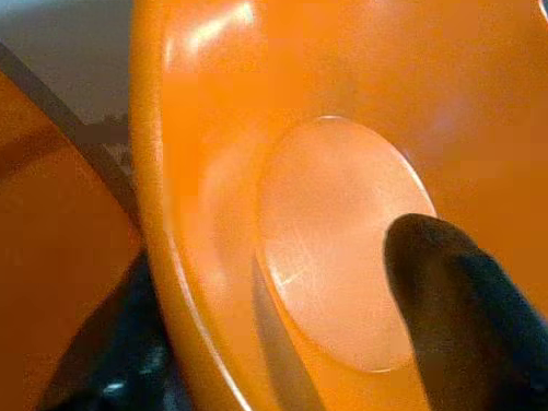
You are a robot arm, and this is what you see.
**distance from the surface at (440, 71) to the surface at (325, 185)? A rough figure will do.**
Around 7cm.

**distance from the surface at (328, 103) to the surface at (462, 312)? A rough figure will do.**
Around 10cm.

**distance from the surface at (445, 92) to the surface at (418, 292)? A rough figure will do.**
Around 10cm.

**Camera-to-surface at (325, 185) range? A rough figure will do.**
Close to 15cm.

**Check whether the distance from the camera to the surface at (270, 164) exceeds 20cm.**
No

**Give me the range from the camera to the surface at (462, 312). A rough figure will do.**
Roughly 7cm from the viewpoint.

